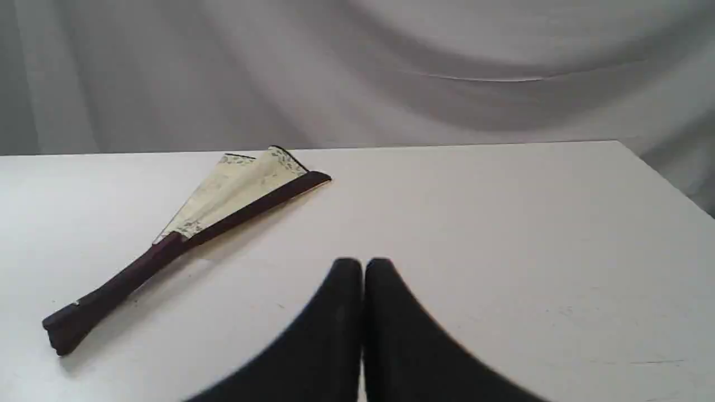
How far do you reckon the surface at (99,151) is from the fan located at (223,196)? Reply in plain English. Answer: The surface at (99,151) and the fan located at (223,196) sit about 1.05 m from each other.
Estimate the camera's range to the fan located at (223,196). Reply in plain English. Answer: The estimated depth of the fan located at (223,196) from the camera is 0.56 m.
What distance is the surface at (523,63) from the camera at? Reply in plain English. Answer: The surface at (523,63) appears at a camera distance of 1.39 m.
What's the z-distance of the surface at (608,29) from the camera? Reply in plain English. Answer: Along the camera's viewing axis, the surface at (608,29) is 1.35 m out.
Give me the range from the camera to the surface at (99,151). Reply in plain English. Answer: The surface at (99,151) appears at a camera distance of 1.43 m.
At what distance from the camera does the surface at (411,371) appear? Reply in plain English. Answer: The surface at (411,371) is at a depth of 0.07 m.
